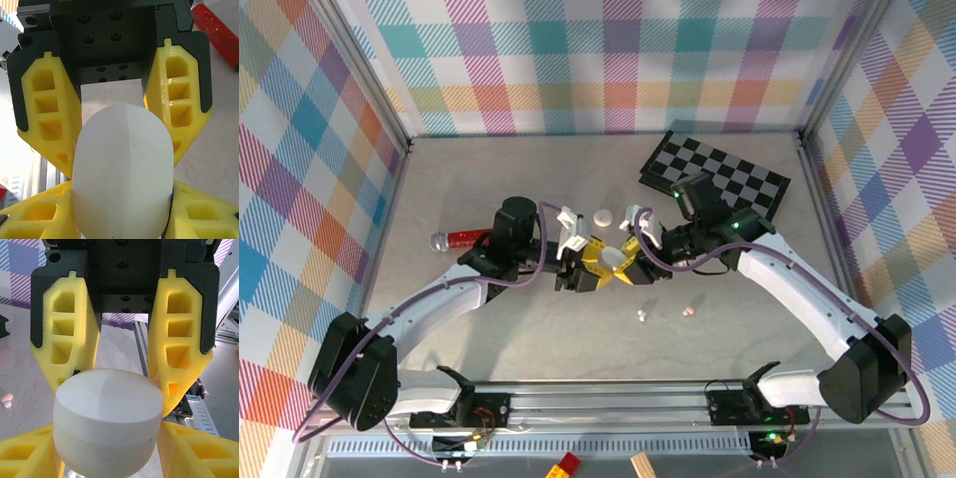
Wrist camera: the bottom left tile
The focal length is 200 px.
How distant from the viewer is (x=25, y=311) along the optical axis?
58.5cm

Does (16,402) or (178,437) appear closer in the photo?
(178,437)

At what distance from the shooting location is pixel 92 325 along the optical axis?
0.106m

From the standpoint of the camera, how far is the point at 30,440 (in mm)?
69

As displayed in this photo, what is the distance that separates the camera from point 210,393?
1.691 ft

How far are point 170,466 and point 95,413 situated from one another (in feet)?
0.127

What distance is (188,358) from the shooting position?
3.48 inches

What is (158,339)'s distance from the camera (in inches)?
3.42

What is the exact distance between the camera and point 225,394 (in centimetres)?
52.8

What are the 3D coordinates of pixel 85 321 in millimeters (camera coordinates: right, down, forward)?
(-16, -17, 91)

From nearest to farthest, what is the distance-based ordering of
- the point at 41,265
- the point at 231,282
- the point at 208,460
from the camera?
1. the point at 208,460
2. the point at 231,282
3. the point at 41,265

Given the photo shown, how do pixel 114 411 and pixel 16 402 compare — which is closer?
pixel 114 411

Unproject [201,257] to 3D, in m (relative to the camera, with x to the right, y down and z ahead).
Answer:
(0.036, -0.044, 0.086)

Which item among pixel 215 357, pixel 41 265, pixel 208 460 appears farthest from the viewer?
pixel 215 357

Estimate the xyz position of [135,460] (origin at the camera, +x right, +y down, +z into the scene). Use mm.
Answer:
(5, 34, 66)

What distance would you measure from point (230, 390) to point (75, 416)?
23.17 inches

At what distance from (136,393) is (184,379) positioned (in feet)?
0.083

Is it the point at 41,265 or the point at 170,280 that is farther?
the point at 41,265

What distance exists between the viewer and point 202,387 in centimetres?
51.5

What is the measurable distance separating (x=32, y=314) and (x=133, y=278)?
63 millimetres

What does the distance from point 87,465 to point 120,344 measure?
0.527 metres

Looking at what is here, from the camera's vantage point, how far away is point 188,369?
8.7 centimetres

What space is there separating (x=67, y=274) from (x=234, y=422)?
1.655 feet
